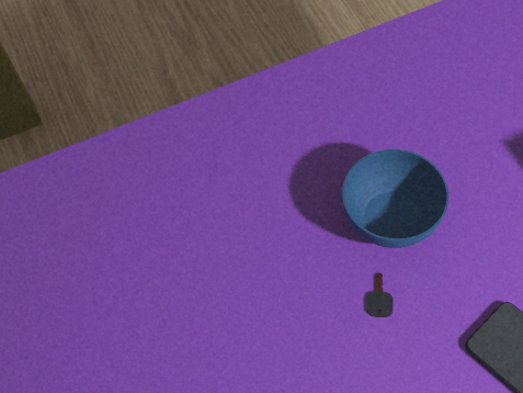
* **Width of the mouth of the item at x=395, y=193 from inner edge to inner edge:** 10 cm
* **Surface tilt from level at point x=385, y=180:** 49°
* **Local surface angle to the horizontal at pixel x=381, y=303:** 1°
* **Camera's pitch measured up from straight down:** 31°
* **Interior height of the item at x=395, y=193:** 5 cm
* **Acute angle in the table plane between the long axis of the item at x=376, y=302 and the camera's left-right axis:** 86°
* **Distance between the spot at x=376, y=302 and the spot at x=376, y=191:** 13 cm
